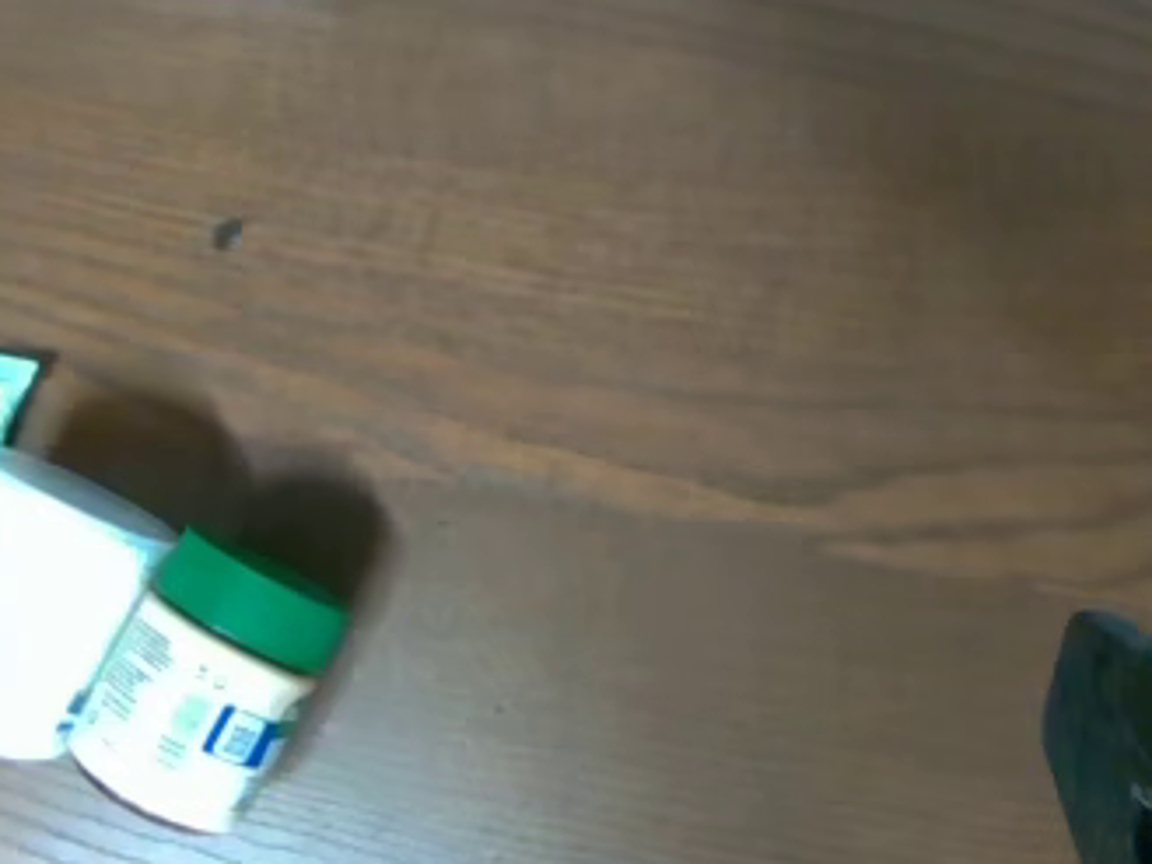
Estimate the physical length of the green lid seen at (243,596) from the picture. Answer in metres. About 0.065 metres.
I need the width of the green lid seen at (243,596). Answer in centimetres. About 2.8 centimetres.
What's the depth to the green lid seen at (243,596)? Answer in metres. About 0.376 metres.
